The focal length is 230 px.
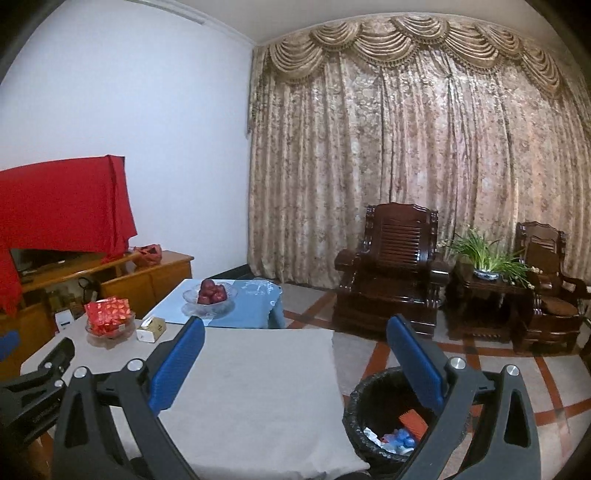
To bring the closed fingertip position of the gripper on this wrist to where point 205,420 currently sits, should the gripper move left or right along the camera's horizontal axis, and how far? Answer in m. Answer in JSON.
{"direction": "left", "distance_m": 0.227}

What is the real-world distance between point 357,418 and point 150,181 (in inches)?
85.66

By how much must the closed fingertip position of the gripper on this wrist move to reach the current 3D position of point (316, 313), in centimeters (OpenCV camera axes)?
(18.8, 53.4, 188.6)

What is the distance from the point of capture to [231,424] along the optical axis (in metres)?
0.418

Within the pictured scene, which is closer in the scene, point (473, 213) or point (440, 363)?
point (440, 363)

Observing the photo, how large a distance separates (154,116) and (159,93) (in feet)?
0.880

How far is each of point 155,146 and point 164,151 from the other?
0.122 meters

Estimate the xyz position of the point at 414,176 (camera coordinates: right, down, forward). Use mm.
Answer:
(1162, -733, 1924)

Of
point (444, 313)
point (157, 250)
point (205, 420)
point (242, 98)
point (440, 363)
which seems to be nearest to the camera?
point (440, 363)

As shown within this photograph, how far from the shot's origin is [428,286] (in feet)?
4.522

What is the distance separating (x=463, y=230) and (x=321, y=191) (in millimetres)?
1560

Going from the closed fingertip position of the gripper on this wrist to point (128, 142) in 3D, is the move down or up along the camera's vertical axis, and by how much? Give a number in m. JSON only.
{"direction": "up", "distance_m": 0.957}

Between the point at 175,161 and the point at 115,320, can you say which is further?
the point at 175,161

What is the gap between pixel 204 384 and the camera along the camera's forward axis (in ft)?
1.799

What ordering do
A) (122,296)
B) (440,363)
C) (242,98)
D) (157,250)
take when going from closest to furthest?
(440,363) < (122,296) < (157,250) < (242,98)

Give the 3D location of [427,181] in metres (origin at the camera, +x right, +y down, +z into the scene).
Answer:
(1.289, -0.681, 1.877)

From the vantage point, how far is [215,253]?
8.348ft

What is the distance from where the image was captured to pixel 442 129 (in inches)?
66.23

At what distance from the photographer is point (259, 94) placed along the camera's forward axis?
258.7 cm

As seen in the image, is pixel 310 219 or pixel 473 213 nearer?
pixel 473 213

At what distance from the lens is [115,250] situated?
112.8 cm

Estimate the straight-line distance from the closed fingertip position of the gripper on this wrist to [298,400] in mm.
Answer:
531

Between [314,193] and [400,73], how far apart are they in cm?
178.5

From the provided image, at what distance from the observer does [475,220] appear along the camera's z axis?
5.371 ft

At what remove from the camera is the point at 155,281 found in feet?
4.745

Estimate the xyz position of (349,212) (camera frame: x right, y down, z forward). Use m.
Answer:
(0.572, -0.408, 2.360)

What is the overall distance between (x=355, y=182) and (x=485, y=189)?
4.534ft
